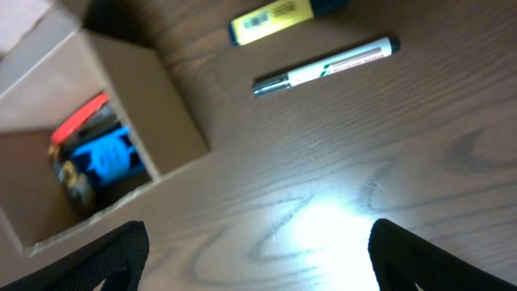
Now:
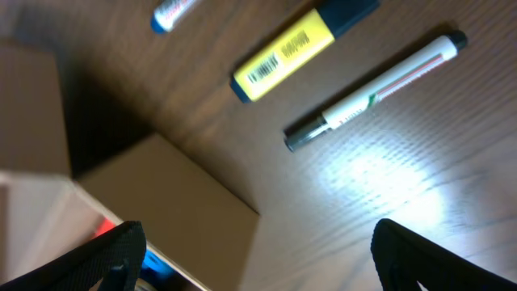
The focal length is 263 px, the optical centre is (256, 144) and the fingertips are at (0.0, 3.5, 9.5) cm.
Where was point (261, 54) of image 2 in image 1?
[257, 10]
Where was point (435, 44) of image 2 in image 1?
[378, 41]
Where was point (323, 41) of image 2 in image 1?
[305, 14]
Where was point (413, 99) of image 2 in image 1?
[357, 83]
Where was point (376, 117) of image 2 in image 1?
[327, 90]
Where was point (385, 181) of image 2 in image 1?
[319, 148]
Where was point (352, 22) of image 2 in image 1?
[328, 5]
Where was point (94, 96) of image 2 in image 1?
[119, 5]
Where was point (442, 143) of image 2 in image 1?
[369, 127]
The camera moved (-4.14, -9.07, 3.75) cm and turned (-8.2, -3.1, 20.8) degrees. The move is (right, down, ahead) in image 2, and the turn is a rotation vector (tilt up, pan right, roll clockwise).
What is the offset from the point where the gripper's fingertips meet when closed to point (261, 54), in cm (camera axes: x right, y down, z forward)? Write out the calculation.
Match in image 1: (257, 10)
Lens distortion: small
With the camera's turn undone = (257, 10) rotated by (8.2, 3.1, -20.8) degrees = (213, -33)
Parallax in y = -33 − 54 = -87 px
Pixels from centre = -33 − 144 = -177 px
Depth = (focal length × move down − pixels from centre × move ahead) ÷ parallax = (263 × (-9.07) − (-177) × 3.75) ÷ (-87) = (-2385.41 − (-663.75)) ÷ (-87) = -1721.66 ÷ (-87) = 19.8 cm
Right of the camera = (x − centre x) × depth ÷ focal length = (261 − 256) × 19.8 ÷ 263 = 0.4 cm
Down from the camera = (y − centre y) × depth ÷ focal length = (54 − 144) × 19.8 ÷ 263 = -6.8 cm
From the fingertips = (right, down, depth) − fingertips = (0.4, -6.8, 19.8) − (0.0, 3.5, 9.5) = (0.4, -10.3, 10.3) cm
Is that point where the fingertips would close? no
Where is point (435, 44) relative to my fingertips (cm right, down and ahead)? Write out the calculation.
Match in image 1: (378, 41)
Lens distortion: small
With the camera's turn undone = (378, 41) rotated by (8.2, 3.1, -20.8) degrees = (349, -53)
Parallax in y = -53 − 44 = -97 px
Pixels from centre = -53 − 144 = -197 px
Depth = (focal length × move down − pixels from centre × move ahead) ÷ parallax = (263 × (-9.07) − (-197) × 3.75) ÷ (-97) = (-2385.41 − (-738.75)) ÷ (-97) = -1646.66 ÷ (-97) = 17.0 cm
Right of the camera = (x − centre x) × depth ÷ focal length = (435 − 256) × 17.0 ÷ 263 = 11.6 cm
Down from the camera = (y − centre y) × depth ÷ focal length = (44 − 144) × 17.0 ÷ 263 = -6.5 cm
From the fingertips = (right, down, depth) − fingertips = (11.6, -6.5, 17.0) − (0.0, 3.5, 9.5) = (11.6, -10.0, 7.5) cm
Is that point where the fingertips would close? no
